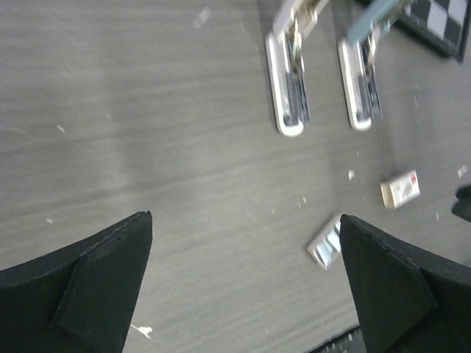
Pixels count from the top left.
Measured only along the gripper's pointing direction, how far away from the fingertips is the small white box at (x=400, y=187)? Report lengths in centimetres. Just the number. 17.1
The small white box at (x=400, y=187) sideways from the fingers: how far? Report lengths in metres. right by 0.197
